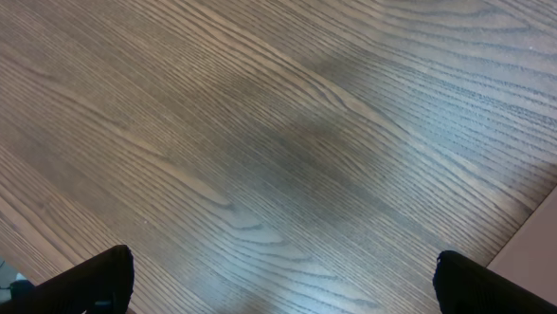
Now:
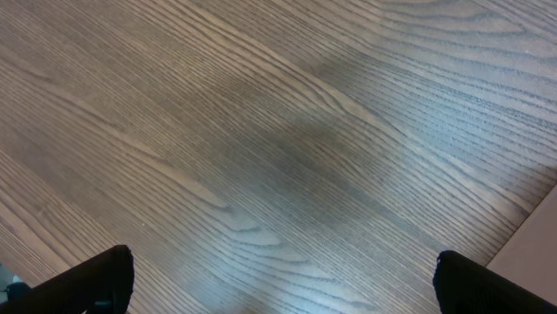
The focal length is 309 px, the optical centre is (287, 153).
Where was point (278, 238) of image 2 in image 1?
[281, 236]
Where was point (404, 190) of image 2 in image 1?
[407, 187]
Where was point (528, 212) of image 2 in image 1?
[531, 210]
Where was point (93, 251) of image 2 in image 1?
[95, 249]
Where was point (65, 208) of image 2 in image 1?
[68, 205]
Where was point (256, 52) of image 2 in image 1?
[258, 49]
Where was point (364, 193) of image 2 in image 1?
[366, 190]
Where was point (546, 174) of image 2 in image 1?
[549, 171]
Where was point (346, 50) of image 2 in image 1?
[348, 47]
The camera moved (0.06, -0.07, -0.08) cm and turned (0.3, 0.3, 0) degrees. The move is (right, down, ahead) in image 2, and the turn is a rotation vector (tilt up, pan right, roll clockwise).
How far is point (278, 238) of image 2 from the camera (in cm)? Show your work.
In image 1: (281, 236)
Lens distortion: small
With the camera's turn undone = (281, 236) rotated by (-0.3, -0.3, 0) degrees = (279, 238)
Disparity in x = 279 − 278 = 1 px, too small to triangulate
Depth ≈ 32.6 cm
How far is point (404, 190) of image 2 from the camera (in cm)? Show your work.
In image 1: (407, 187)
Lens distortion: small
With the camera's turn undone = (407, 187) rotated by (-0.3, -0.3, 0) degrees = (405, 189)
Disparity in x = 405 − 404 = 1 px, too small to triangulate
Depth ≈ 29.3 cm
